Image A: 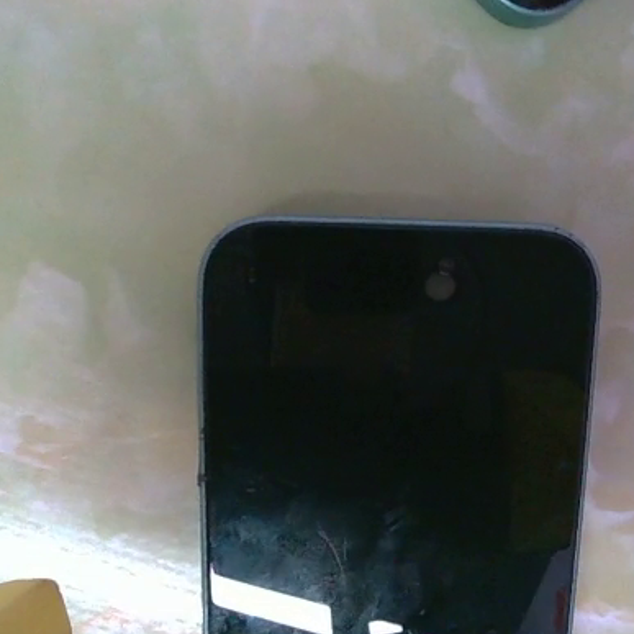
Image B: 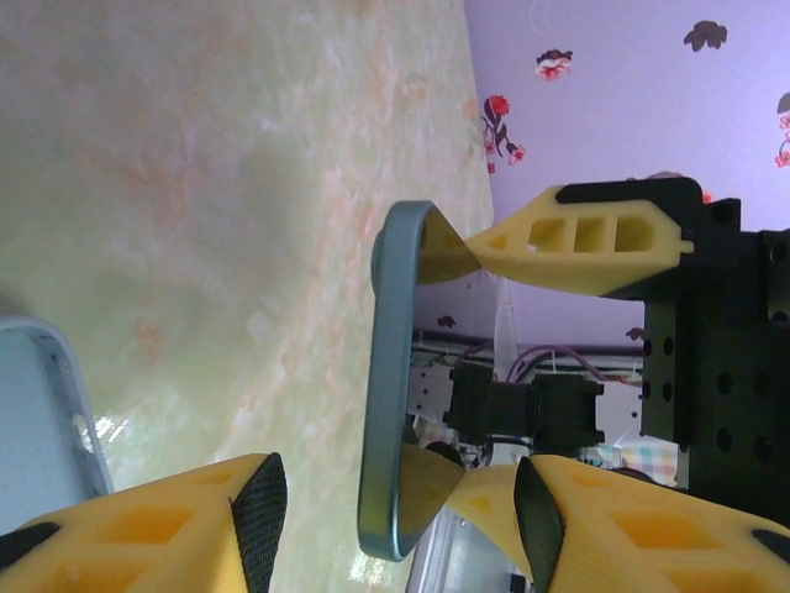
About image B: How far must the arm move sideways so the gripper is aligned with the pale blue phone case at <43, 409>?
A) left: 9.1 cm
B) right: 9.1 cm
A) left: 9.1 cm
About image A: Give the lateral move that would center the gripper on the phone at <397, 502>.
Right: 0.3 cm
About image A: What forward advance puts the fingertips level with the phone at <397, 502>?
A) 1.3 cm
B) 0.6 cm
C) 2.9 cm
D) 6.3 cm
C) 2.9 cm
